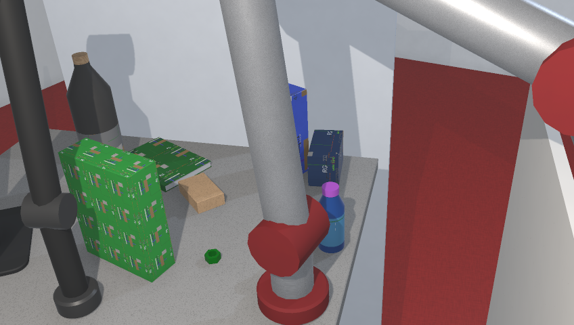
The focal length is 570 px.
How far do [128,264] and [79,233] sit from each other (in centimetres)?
18.1

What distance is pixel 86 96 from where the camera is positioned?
3.672ft

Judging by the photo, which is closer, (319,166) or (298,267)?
(298,267)

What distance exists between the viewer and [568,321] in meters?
0.689

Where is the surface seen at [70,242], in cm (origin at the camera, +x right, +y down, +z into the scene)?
(-33.7, 12.4, 88.1)

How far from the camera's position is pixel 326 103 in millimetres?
1478

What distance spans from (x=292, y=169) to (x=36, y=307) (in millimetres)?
518

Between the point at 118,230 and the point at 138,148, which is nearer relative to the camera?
the point at 118,230

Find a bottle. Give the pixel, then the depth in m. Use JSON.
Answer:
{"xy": [335, 217], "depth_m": 0.998}

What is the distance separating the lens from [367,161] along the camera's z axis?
4.307 feet

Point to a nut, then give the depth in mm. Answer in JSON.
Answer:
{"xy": [212, 256], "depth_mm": 1048}

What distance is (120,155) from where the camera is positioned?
94.5cm

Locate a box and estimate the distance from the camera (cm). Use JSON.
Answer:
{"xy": [325, 157], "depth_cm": 119.1}

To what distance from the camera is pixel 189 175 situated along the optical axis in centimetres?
128.3

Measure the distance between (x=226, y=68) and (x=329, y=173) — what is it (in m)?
0.473

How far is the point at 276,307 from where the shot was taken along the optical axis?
0.882 meters

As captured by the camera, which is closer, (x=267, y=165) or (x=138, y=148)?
(x=267, y=165)

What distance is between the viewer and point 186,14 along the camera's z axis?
145.4 cm

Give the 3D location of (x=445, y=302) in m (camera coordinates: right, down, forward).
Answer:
(0.572, 0.508, 2.044)

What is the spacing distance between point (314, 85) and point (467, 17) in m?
0.923
